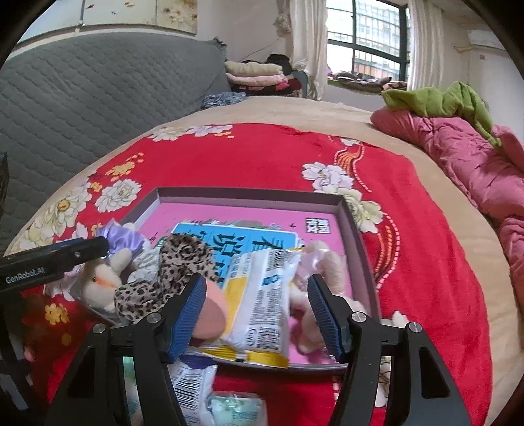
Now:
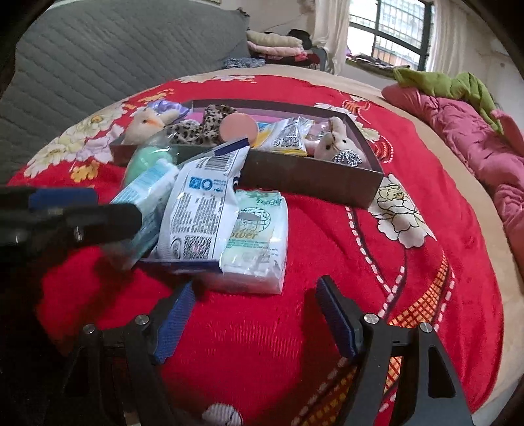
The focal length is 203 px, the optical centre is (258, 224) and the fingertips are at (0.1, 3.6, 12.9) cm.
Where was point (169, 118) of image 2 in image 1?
[122, 261]
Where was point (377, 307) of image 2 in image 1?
out of view
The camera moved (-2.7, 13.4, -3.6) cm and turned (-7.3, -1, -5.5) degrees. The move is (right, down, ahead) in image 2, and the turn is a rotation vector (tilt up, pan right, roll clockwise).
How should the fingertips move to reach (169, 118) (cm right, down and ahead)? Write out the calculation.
In image 1: (122, 261)
Lens distortion: too large to triangulate
Depth ≈ 20.4 cm
Right of the camera ≈ -10.7 cm
Down from the camera ≈ -12.9 cm
Offset = (right, down, depth) − fingertips = (-10.7, -12.9, 20.4) − (0.1, 3.6, 12.9) = (-10.8, -16.5, 7.5) cm
Between the fingers? no
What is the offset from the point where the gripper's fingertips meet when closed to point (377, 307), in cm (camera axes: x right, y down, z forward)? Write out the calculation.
In image 1: out of view, so can't triangulate
Depth ≈ 10.9 cm
Right of the camera ≈ 7.9 cm
Down from the camera ≈ 5.4 cm
Offset = (right, down, depth) − fingertips = (7.9, 5.4, 10.9) − (0.1, 3.6, 12.9) = (7.8, 1.8, -2.0) cm
Between the fingers? no
